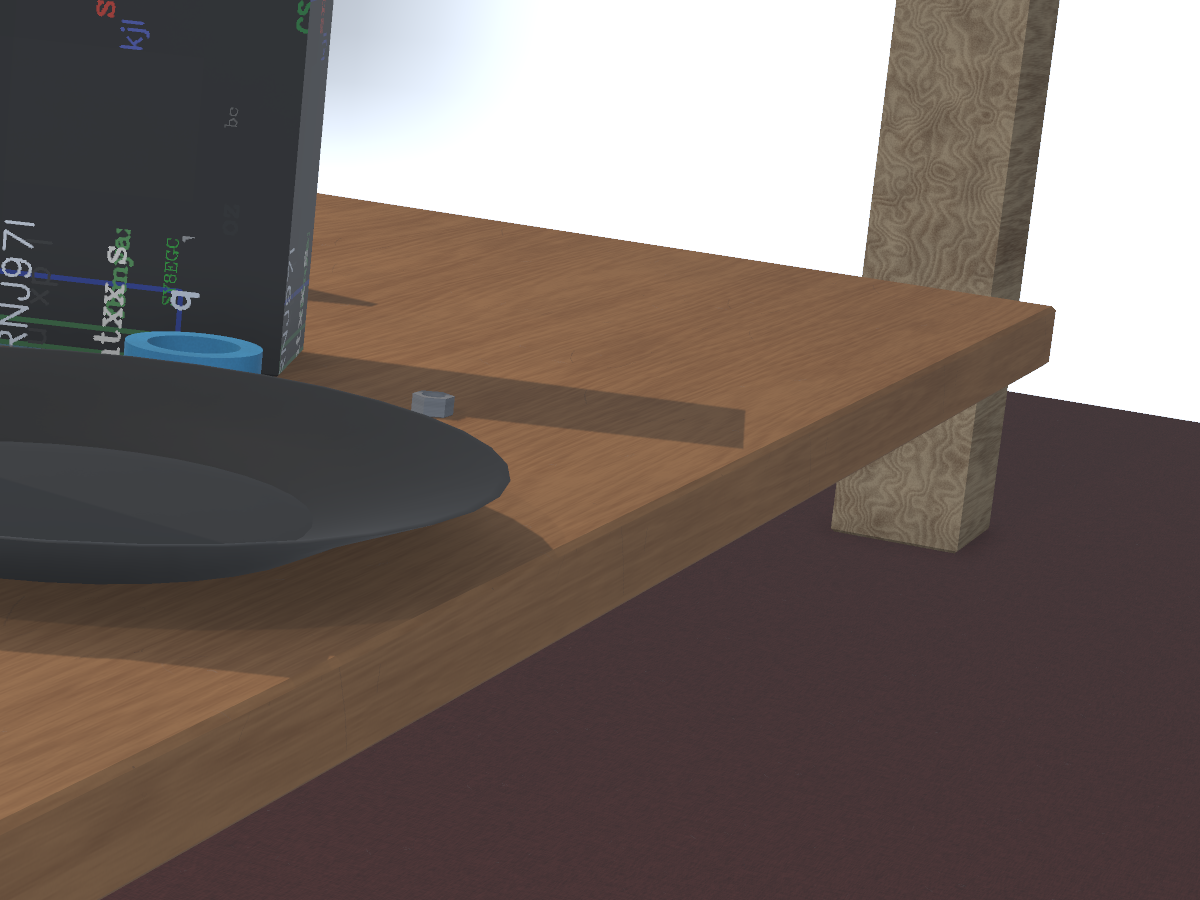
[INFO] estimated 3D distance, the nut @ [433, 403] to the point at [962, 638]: 103.2 inches.
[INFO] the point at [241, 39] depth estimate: 42.3 inches.
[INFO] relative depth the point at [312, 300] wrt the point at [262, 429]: 13.2 inches.
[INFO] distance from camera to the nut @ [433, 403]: 41.5 inches.
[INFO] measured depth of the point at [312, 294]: 50.9 inches.
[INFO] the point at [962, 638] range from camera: 142.4 inches.
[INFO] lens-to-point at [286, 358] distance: 43.8 inches.
